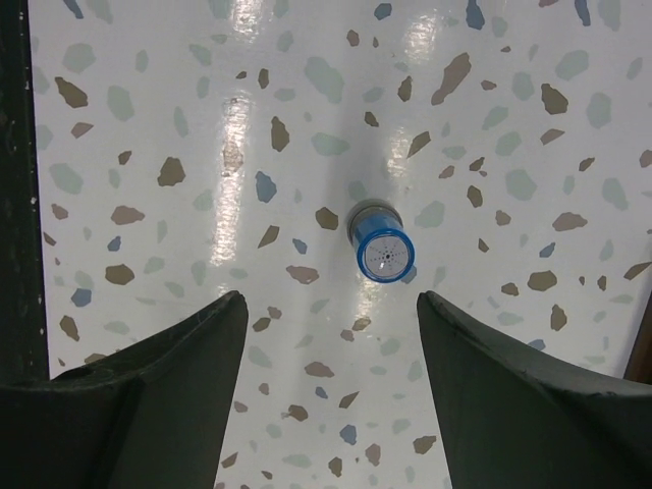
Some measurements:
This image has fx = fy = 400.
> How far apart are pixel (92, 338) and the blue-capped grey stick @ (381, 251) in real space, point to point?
Around 21.6 centimetres.
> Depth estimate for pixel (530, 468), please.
I'd estimate 6.6 centimetres.
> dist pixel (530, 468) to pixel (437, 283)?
approx 19.7 centimetres
